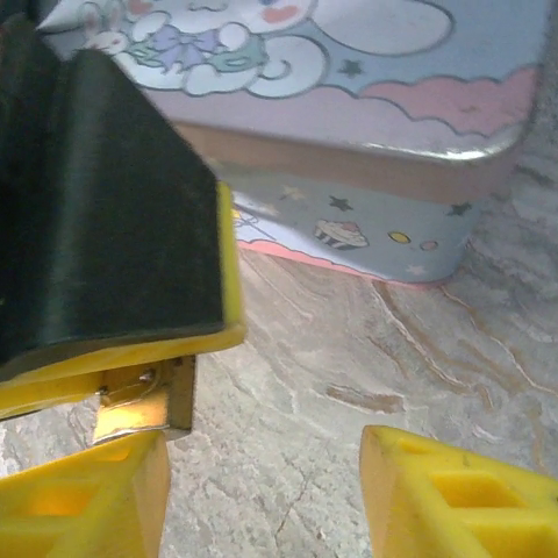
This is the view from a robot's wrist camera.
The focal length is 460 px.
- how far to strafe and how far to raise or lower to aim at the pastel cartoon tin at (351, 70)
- Right: 1.9 cm / up: 7.1 cm.
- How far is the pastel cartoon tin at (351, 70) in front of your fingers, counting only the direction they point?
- 4.0 cm.
